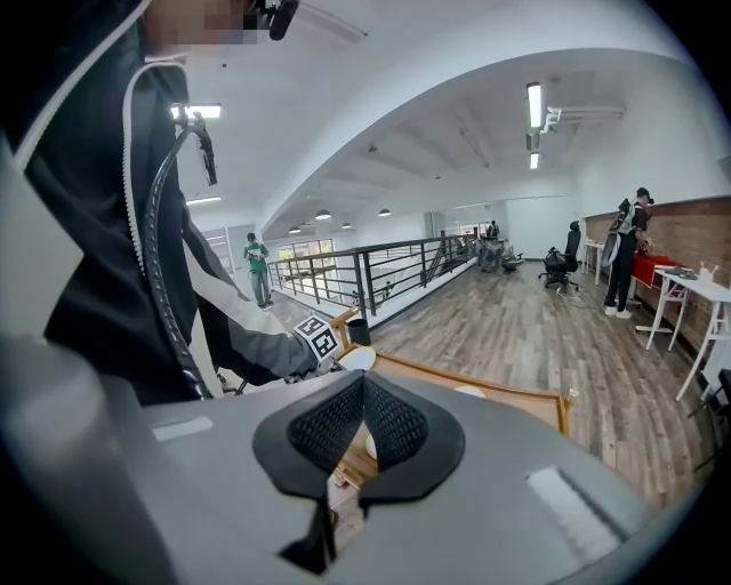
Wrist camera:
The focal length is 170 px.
nearer the camera? the point at (492,261) or the point at (282,320)
Tell me briefly.
The point at (282,320) is closest.
nearer the camera? the point at (267,377) or the point at (324,354)
Tell me briefly.
The point at (267,377) is closest.
nearer the camera? the point at (412,360) or the point at (304,302)
Tell me briefly.
The point at (412,360) is closest.
